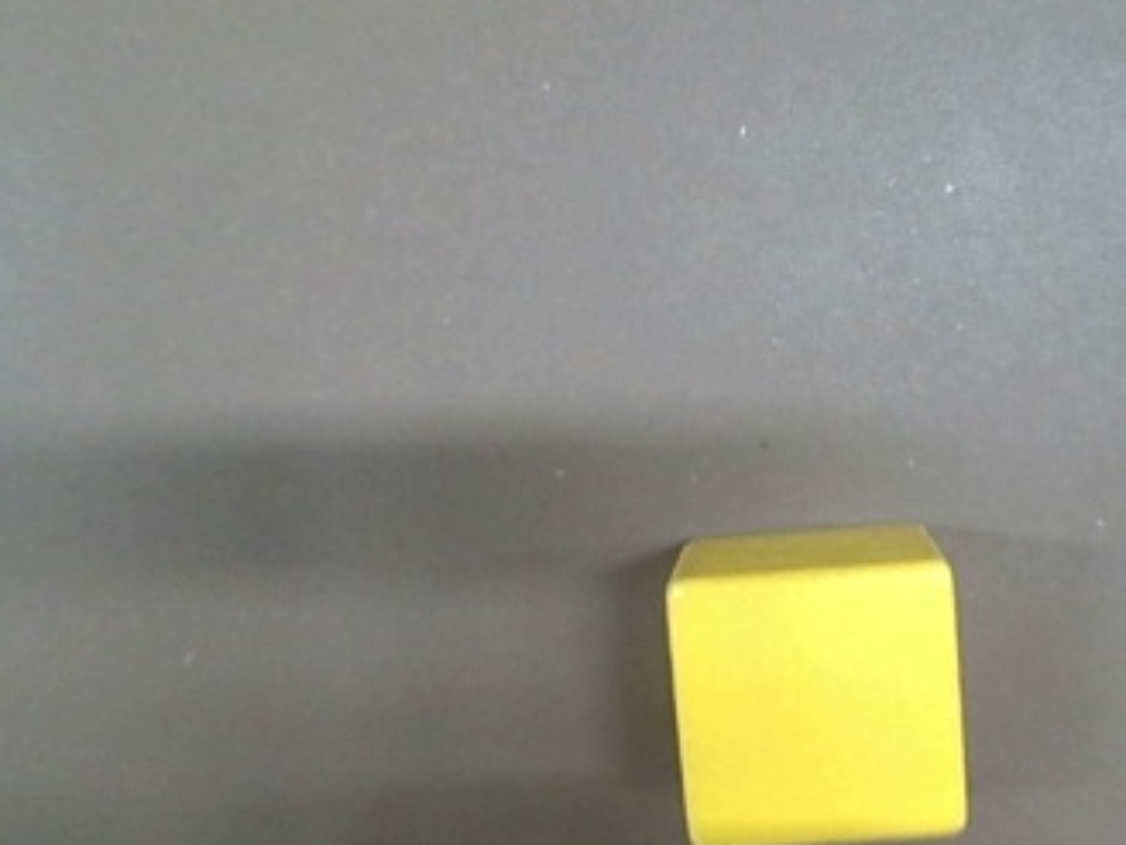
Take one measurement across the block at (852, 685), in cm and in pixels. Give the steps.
Physical size ≈ 4.8 cm
Edges: (675, 699), (959, 678)
Apparent size = √((959 - 675)² + (699 - 678)²) = 285 px
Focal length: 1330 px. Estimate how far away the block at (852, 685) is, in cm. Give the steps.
Distance = focal length × physical size / apparent size = 1330 × 4.8 / 285 = 22.4 cm
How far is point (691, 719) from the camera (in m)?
0.23
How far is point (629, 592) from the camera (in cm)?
27.4
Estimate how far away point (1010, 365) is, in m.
0.27
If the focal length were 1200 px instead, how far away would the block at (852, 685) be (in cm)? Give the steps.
Distance = focal length × physical size / apparent size = 1200 × 4.8 / 285 = 20.2 cm
